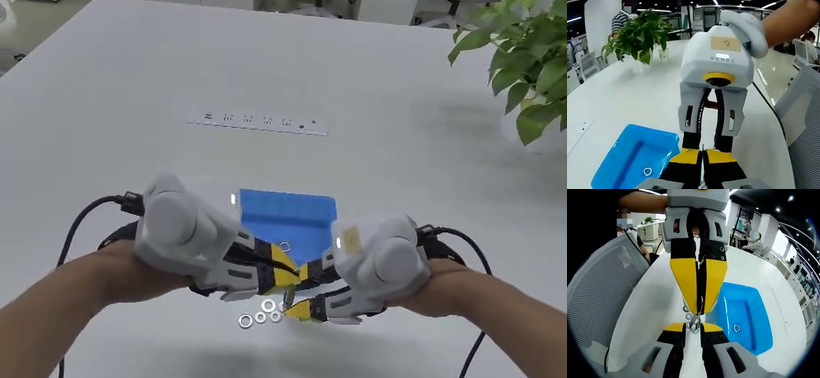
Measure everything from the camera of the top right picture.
- Depth of point (623,140) from the viewer?
A) 815 millimetres B) 413 millimetres C) 209 millimetres D) 1608 millimetres
- C) 209 millimetres
- I need the depth offset of point (666,8) relative to the container at (629,157), please.
A) 4165 millimetres B) 2492 millimetres
- A) 4165 millimetres
- Depth to point (671,77), please.
A) 1034 millimetres B) 547 millimetres
- B) 547 millimetres
- Tell me the distance from the viewpoint to point (617,122).
A) 316 millimetres B) 205 millimetres
- A) 316 millimetres
- From this vantage point, how far off is point (696,90)?
A) 654 millimetres B) 316 millimetres C) 153 millimetres
- C) 153 millimetres
- What is the true 3D distance from point (696,90) to the container at (629,157)?
A) 209 millimetres B) 55 millimetres C) 28 millimetres D) 107 millimetres
- A) 209 millimetres
- I want to know how far point (759,177) is from the camera.
A) 159 millimetres B) 285 millimetres
- A) 159 millimetres
- Point (687,155) — depth?
A) 151 millimetres B) 61 millimetres C) 96 millimetres
- C) 96 millimetres
